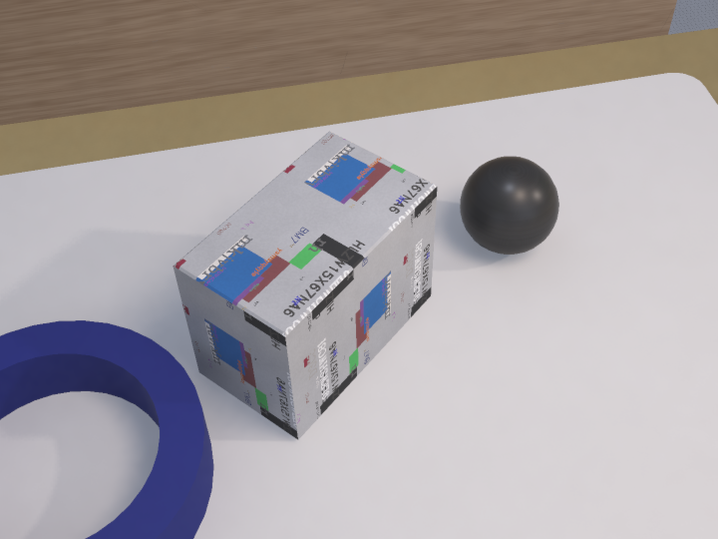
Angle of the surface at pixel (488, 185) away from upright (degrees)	55
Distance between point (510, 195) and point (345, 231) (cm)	8.0
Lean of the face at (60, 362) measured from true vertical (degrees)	0
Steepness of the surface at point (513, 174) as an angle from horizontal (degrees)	7
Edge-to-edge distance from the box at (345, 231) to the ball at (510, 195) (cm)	2.5
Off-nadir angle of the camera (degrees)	41
